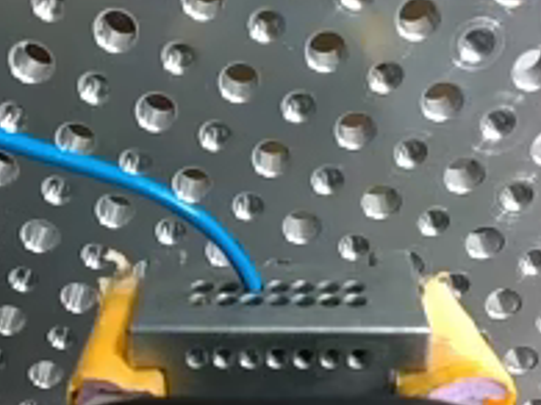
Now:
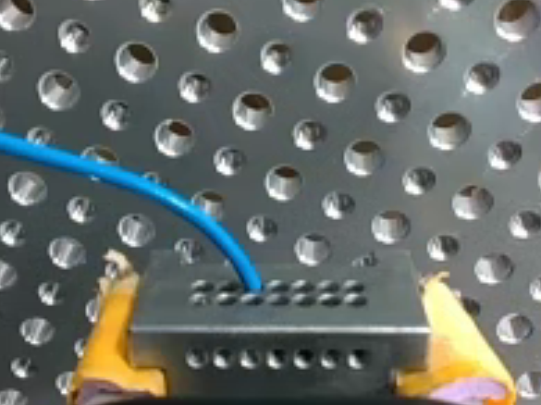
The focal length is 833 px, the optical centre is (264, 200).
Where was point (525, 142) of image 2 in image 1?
[519, 112]
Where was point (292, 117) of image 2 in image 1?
[281, 89]
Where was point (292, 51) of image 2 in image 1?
[282, 18]
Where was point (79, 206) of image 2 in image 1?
[53, 186]
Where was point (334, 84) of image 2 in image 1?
[324, 54]
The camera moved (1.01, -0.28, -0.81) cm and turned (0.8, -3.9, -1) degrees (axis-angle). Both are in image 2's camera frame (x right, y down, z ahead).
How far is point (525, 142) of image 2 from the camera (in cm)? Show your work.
Same point in image 1: (519, 112)
Lens distortion: small
Without the rotation = (519, 112) rotated by (-0.8, 3.9, 1) degrees = (583, 127)
Disparity in x = 583 − 525 = 58 px
Pixels from centre = 583 − 264 = 319 px
Depth = (focal length × move right − pixels from centre × move ahead) ÷ disparity = (833 × 1.01 − 319 × (-0.81)) ÷ 58 = (841.33 − (-258.39)) ÷ 58 = 1099.72 ÷ 58 = 19.0 cm
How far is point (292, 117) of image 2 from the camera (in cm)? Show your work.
Same point in image 1: (281, 89)
Lens distortion: small
Without the rotation = (281, 89) rotated by (-0.8, 3.9, 1) degrees = (340, 101)
Disparity in x = 340 − 292 = 48 px
Pixels from centre = 340 − 264 = 76 px
Depth = (focal length × move right − pixels from centre × move ahead) ÷ disparity = (833 × 1.01 − 76 × (-0.81)) ÷ 48 = (841.33 − (-61.56)) ÷ 48 = 902.89 ÷ 48 = 18.8 cm
